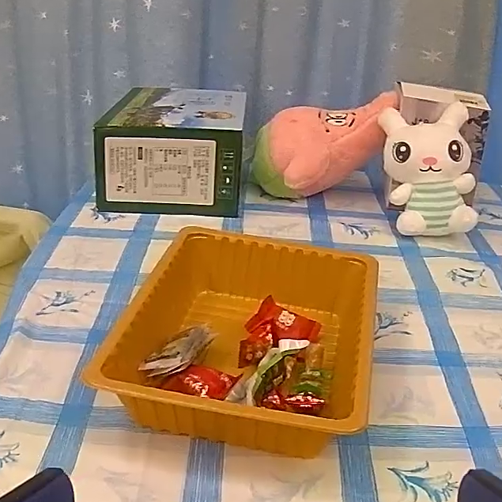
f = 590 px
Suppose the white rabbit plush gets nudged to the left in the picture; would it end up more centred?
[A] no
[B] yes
B

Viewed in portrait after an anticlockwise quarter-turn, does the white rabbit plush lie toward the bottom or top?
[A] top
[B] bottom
A

